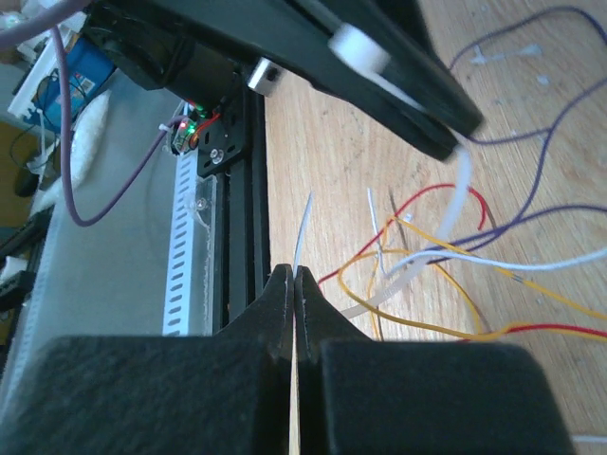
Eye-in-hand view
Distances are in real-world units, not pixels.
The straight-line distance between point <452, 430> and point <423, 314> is 18.8 centimeters.
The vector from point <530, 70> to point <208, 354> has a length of 25.1 centimeters.
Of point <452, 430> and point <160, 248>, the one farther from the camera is point <160, 248>.
